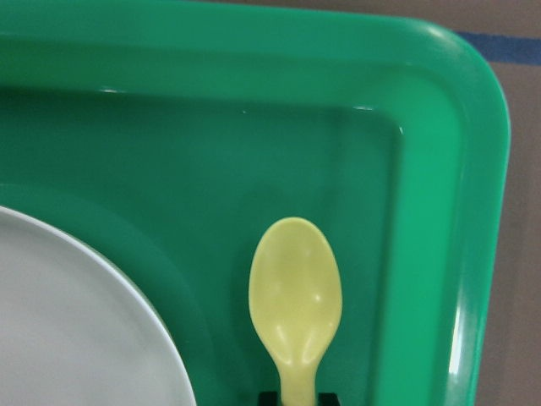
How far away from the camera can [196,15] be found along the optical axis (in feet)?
0.392

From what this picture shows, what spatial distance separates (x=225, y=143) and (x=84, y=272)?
3.01 inches

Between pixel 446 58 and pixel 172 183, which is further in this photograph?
pixel 172 183

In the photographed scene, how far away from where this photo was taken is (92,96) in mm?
153

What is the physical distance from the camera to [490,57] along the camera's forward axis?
0.153 meters

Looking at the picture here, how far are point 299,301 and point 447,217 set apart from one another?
0.063 m

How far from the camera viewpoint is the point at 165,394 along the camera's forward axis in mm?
163

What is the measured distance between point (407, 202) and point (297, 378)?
0.263 ft

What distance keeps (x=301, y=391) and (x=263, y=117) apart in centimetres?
10.5

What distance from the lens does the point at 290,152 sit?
0.156 meters

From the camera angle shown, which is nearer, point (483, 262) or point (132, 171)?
point (483, 262)

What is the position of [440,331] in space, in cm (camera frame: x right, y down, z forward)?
(6.3, 4.7, 14.4)

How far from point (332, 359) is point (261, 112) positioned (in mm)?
107

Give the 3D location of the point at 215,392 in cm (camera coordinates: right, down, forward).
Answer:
(-2.4, 8.1, 16.9)

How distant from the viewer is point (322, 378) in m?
0.168

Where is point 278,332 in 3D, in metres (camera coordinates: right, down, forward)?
(0.003, 0.049, 0.151)

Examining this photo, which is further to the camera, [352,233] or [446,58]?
[352,233]

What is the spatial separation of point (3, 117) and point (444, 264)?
0.584 ft

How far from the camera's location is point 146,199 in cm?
15.9

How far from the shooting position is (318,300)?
0.499 feet

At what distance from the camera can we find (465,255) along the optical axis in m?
0.136
